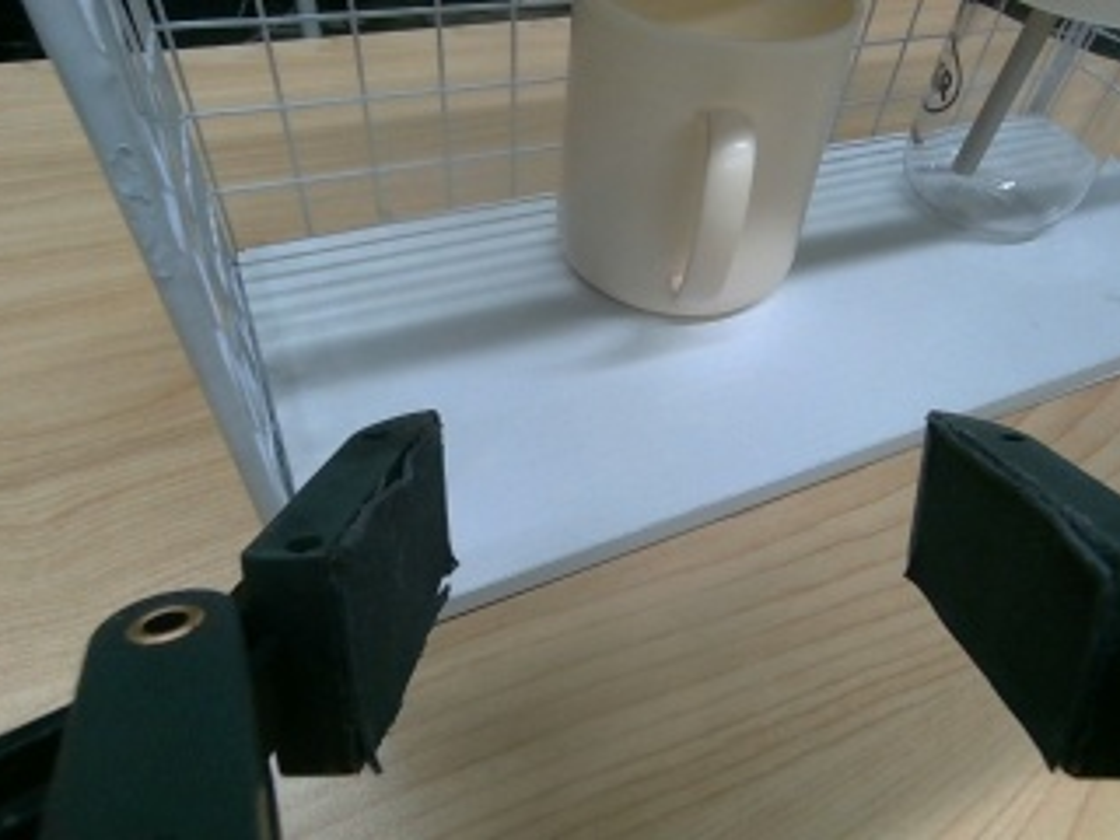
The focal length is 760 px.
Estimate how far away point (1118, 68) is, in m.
0.249
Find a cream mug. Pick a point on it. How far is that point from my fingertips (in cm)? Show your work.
Where the fingertips would meet: pixel (670, 470), depth ~ 11.4 cm
Cream mug: pixel (708, 148), depth ~ 18.3 cm
Forward = object depth - fingertip depth = 18.3 - 11.4 = 6.9 cm
Right of the fingertips ~ 1.5 cm
Down from the fingertips ~ -7.3 cm
Total distance = sqrt(forward**2 + right**2 + down**2) = sqrt(6.9**2 + 1.5**2 + (-7.3)**2) = 10.2 cm
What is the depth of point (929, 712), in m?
0.189
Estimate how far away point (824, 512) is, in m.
0.228
